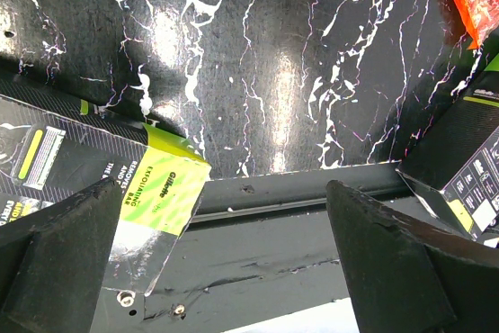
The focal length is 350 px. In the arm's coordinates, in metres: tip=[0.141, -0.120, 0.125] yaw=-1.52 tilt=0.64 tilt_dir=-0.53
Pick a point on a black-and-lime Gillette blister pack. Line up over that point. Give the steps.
Black-and-lime Gillette blister pack: pixel (24, 143)
Going straight down, the gripper lands at: (166, 117)
Error right in the image ≈ -0.083 m
Error up in the image ≈ 0.008 m (as if seen from straight overhead; perspective puts the point's pixel below the landing spot)
Image right, in the arm's axes = (cos(yaw), sin(yaw)) = (cos(-1.52), sin(-1.52)) = (0.051, -0.999)
Image up, in the arm's axes = (-sin(yaw), cos(yaw)) = (0.999, 0.051)
Move = error right × image right + error up × image up = -0.083 × (0.051, -0.999) + 0.008 × (0.999, 0.051) = (0.004, 0.083) m
New position = tip + move = (0.141, -0.120) + (0.004, 0.083) = (0.145, -0.037) m
Distance to move = √(0.004² + 0.083²) = 0.083 m
Lined up to begin with (within 0.02 m)? 0.083 ≥ 0.02, so no
